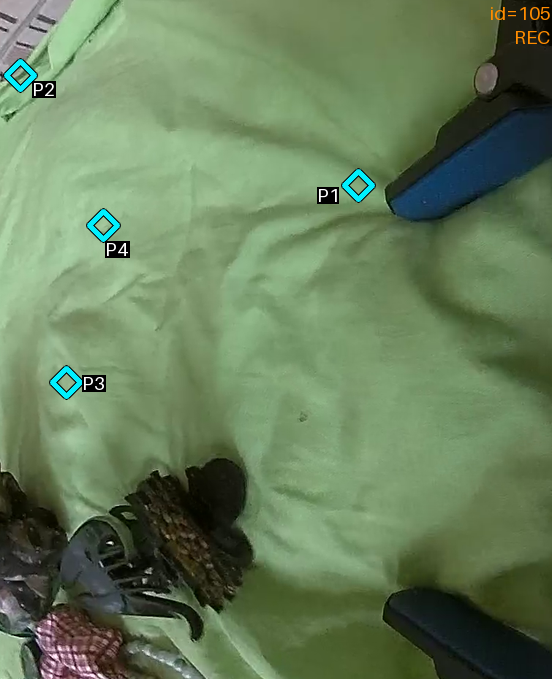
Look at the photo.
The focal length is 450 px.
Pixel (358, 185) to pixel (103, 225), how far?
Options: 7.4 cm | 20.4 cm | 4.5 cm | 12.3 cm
12.3 cm
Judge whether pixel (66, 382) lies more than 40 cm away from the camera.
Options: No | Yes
No
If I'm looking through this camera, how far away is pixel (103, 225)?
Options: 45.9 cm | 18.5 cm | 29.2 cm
18.5 cm
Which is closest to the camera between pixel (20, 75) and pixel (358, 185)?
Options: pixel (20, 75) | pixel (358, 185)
pixel (358, 185)
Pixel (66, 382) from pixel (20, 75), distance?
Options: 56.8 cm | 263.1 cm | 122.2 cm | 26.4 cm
26.4 cm
